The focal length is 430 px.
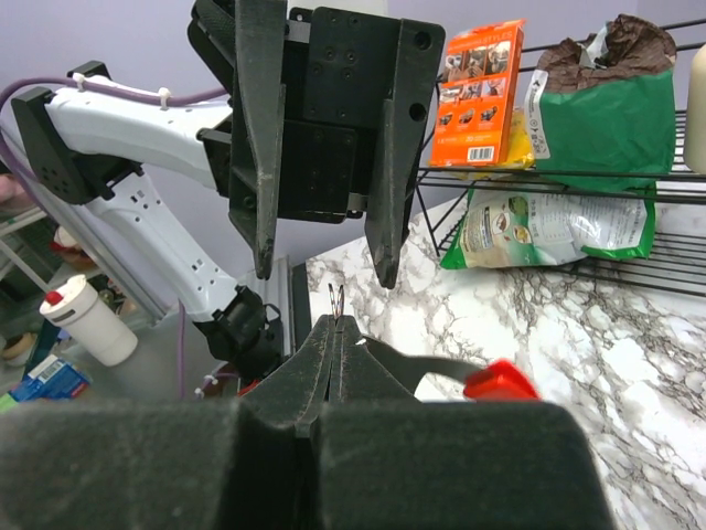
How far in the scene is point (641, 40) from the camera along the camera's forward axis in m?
0.414

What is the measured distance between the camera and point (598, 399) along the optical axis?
1.465 ft

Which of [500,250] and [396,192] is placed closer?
[396,192]

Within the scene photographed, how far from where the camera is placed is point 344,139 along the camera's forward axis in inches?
8.42

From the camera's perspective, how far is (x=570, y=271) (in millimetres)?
588

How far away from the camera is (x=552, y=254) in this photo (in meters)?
0.568

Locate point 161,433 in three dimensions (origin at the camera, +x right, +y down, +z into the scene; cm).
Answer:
(-1.5, 1.3, 3.2)

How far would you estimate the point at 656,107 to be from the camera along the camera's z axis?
40.9 cm

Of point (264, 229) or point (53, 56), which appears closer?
point (264, 229)

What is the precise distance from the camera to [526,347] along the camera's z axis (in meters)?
0.526

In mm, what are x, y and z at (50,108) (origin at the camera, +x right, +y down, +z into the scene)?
(-284, -147, 398)

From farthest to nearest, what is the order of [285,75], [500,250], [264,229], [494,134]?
1. [500,250]
2. [494,134]
3. [285,75]
4. [264,229]

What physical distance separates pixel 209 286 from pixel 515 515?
0.565 metres

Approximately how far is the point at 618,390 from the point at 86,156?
1.968 ft

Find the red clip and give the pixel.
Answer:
[502,381]

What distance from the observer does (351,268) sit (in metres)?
0.788

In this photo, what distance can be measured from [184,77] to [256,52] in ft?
1.948

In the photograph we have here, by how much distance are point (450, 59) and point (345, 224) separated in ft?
1.218
